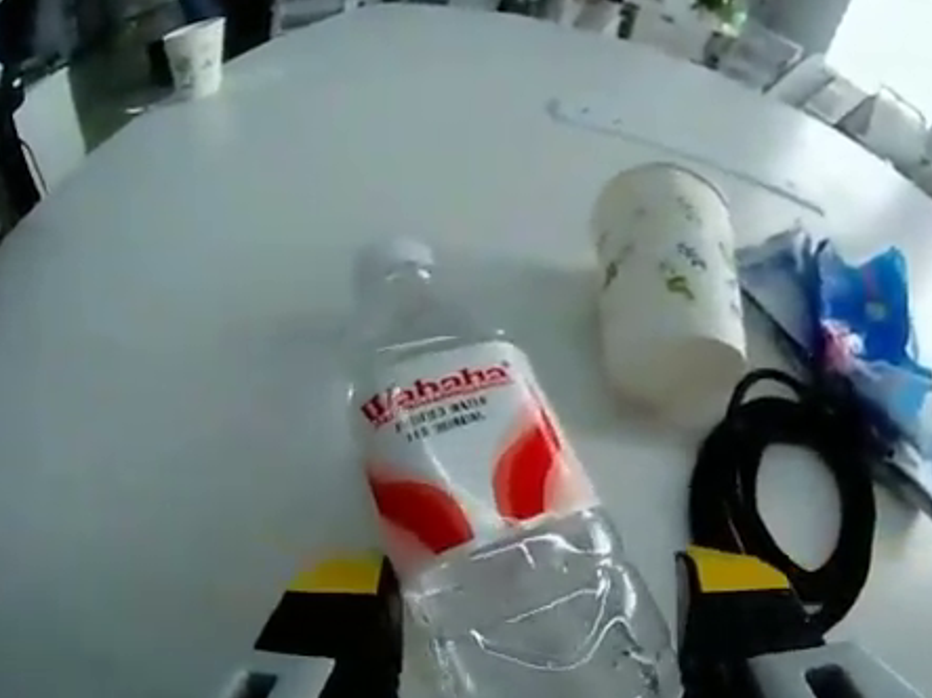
If the frame stays fixed, which way must the picture move to put the white cup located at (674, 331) in the centre, left or right?
=> left
Swinging the camera left or right would put the white cup closer to the centre of view. Which is it?
=> right
